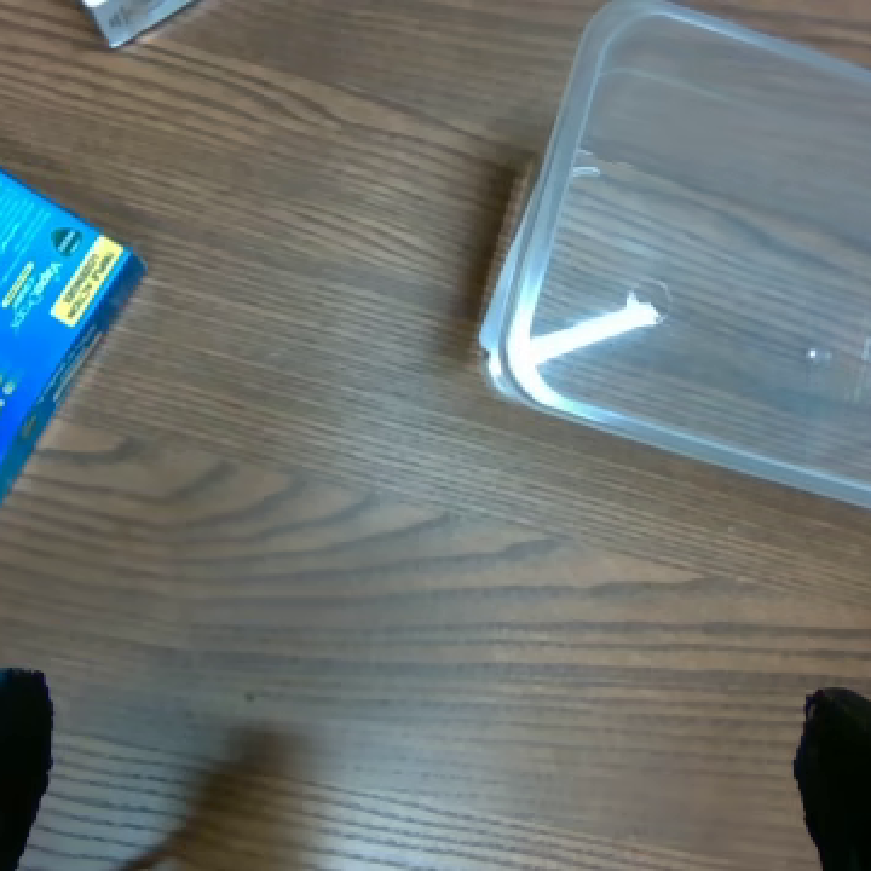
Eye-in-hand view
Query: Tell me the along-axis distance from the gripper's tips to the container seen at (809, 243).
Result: ~0.284 metres
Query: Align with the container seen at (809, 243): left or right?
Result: Right
